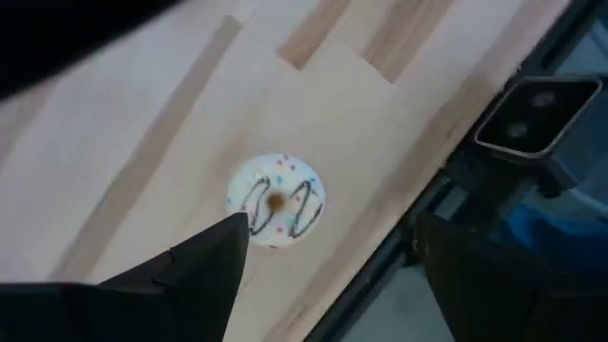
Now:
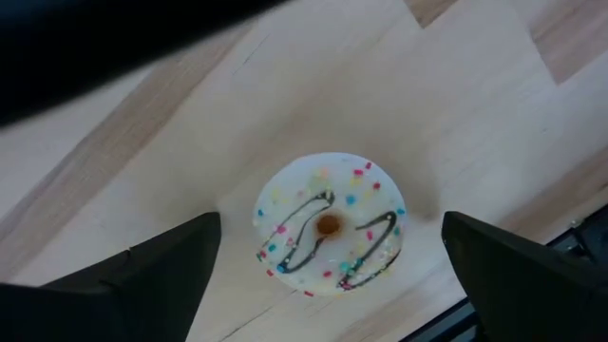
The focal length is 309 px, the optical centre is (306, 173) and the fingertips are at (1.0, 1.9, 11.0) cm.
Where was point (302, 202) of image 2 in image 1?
[251, 188]
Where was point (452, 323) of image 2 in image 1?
[388, 252]
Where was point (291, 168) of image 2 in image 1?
[240, 171]
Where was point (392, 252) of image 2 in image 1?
[316, 206]
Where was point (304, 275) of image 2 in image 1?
[266, 234]
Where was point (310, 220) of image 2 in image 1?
[261, 198]
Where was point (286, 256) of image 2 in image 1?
[251, 224]
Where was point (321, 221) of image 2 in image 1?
[267, 197]
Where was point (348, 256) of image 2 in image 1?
[290, 215]
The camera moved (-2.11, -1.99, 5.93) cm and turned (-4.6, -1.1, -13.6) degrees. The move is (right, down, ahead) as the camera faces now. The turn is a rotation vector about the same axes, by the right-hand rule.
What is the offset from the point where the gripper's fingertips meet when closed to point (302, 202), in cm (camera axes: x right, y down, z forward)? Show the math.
Match in image 1: (251, 188)
Lens distortion: small
With the camera's turn undone = (251, 188) rotated by (4.6, 1.1, 13.6) degrees = (258, 151)
Shift in y = 151 − 202 = -51 px
Pixels from centre = 151 − 173 = -22 px
Depth = (focal length × move down − pixels from centre × move ahead) ÷ shift = (309 × (-1.99) − (-22) × 5.93) ÷ (-51) = (-614.91 − (-130.46)) ÷ (-51) = -484.45 ÷ (-51) = 9.5 cm
Right of the camera = (x − centre x) × depth ÷ focal length = (302 − 306) × 9.5 ÷ 309 = -0.1 cm
Down from the camera = (y − centre y) × depth ÷ focal length = (202 − 173) × 9.5 ÷ 309 = 0.9 cm
Offset = (right, down, depth) − fingertips = (-0.1, 0.9, 9.5) − (1.0, 1.9, 11.0) = (-1.1, -1.0, -1.5) cm
Between the fingers? maybe
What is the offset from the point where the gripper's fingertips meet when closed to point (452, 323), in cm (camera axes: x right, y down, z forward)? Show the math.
Match in image 1: (388, 252)
Lens distortion: small
With the camera's turn undone = (388, 252) rotated by (4.6, 1.1, 13.6) degrees = (375, 244)
Shift in y = 244 − 323 = -79 px
Pixels from centre = 244 − 173 = 71 px
Depth = (focal length × move down − pixels from centre × move ahead) ÷ shift = (309 × (-1.99) − 71 × 5.93) ÷ (-79) = (-614.91 − 421.03) ÷ (-79) = -1035.94 ÷ (-79) = 13.1 cm
Right of the camera = (x − centre x) × depth ÷ focal length = (452 − 306) × 13.1 ÷ 309 = 6.2 cm
Down from the camera = (y − centre y) × depth ÷ focal length = (323 − 173) × 13.1 ÷ 309 = 6.4 cm
Offset = (right, down, depth) − fingertips = (6.2, 6.4, 13.1) − (1.0, 1.9, 11.0) = (5.2, 4.5, 2.1) cm
Between the fingers? no
